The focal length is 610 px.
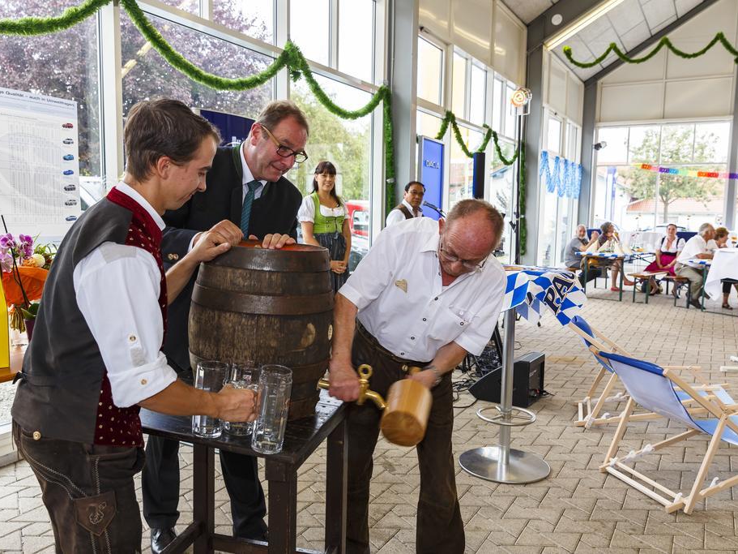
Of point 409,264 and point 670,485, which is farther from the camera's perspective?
point 670,485

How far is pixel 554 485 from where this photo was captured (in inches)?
127

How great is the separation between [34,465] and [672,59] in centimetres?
1654

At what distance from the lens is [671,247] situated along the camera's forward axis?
11252 millimetres

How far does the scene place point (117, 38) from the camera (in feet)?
12.5

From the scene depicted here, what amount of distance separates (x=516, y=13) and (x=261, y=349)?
11.6 meters

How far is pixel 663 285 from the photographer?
12.8m

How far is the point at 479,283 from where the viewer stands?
7.05ft

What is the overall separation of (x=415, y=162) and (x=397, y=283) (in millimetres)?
5658

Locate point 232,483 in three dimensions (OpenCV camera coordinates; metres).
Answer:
(-0.52, 0.78, 2.27)

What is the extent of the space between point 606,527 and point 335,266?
2.36 m

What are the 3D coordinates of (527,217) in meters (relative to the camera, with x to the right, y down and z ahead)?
(3.27, -1.22, 12.52)

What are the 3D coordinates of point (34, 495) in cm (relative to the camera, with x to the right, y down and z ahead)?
(-163, 106, 291)

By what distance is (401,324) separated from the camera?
2192 millimetres

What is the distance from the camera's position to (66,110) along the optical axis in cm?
351

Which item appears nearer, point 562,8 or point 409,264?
point 409,264

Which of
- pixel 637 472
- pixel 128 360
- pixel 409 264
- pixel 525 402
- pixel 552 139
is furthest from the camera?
pixel 552 139

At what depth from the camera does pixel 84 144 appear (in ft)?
12.3

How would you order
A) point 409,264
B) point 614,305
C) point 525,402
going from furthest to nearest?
point 614,305 → point 525,402 → point 409,264

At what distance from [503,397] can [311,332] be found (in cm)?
208

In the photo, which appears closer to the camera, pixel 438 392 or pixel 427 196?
pixel 438 392

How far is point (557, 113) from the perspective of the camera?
13.8 meters

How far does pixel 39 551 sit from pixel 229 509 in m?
0.79
